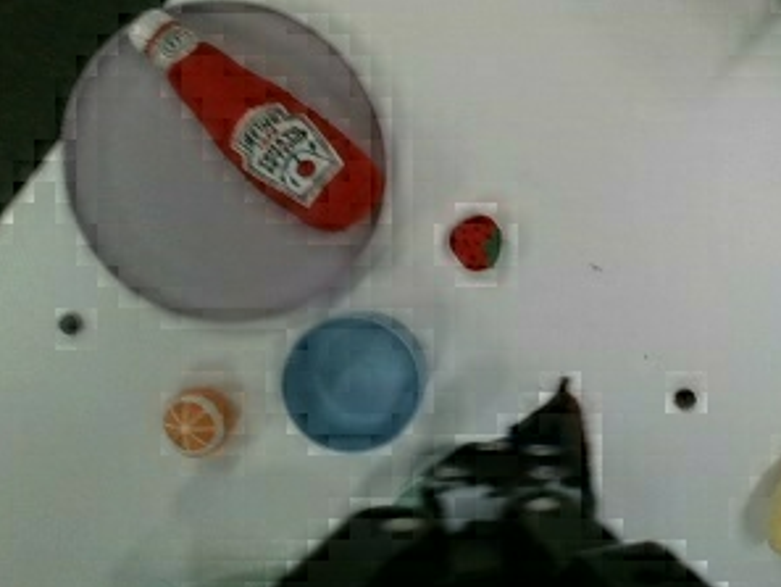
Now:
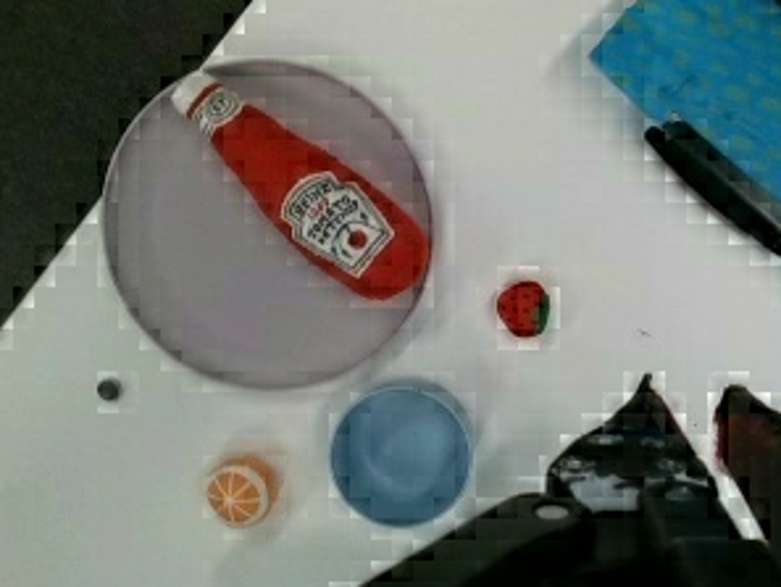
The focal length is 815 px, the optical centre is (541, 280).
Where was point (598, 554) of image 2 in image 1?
on the gripper
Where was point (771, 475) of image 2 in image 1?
on the gripper
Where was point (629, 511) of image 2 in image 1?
on the gripper
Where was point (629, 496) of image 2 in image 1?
on the gripper
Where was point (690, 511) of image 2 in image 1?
on the gripper
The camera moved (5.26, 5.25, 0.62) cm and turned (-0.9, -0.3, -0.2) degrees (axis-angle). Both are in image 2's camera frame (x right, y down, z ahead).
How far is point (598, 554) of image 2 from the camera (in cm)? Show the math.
Same point in image 1: it moves with the camera, so can't triangulate
Depth ≈ 10.8 cm
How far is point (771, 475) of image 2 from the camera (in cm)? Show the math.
Same point in image 1: it moves with the camera, so can't triangulate
Depth ≈ 14.1 cm
